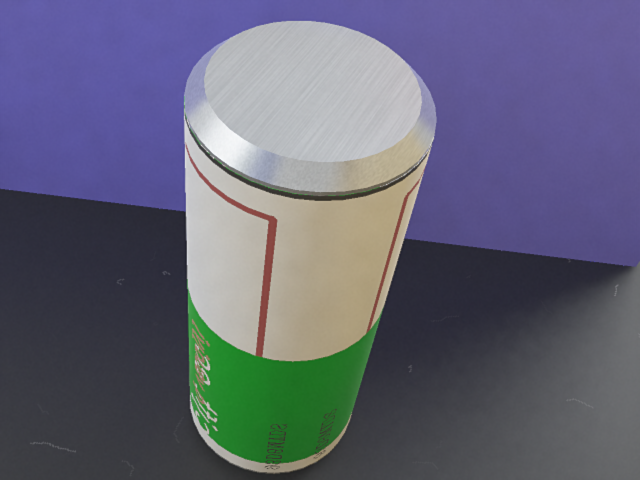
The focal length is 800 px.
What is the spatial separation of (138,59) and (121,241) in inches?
2.93

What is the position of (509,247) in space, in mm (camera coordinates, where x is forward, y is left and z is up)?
(321, -76, -3)

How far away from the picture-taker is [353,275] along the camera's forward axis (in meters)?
0.175

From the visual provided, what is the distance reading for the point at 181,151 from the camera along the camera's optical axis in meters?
0.292

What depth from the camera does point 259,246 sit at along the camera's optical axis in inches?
6.51

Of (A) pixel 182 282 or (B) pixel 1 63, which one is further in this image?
(A) pixel 182 282

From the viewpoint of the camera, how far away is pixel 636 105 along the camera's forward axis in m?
0.263

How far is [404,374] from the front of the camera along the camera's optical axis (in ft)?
0.917

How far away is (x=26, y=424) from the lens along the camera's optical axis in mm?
252

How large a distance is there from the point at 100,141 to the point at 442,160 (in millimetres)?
124

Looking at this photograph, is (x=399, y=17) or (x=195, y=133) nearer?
(x=195, y=133)

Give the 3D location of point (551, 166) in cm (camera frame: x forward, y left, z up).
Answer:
(28.6, -8.3, 2.6)

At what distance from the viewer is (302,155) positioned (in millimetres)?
151

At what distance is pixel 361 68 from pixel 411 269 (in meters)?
0.151

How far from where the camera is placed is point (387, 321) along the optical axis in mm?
293

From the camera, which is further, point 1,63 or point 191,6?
point 1,63

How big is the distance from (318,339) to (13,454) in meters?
0.116

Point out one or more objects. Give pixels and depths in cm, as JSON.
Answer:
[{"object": "can", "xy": [293, 230], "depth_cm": 15.9}]
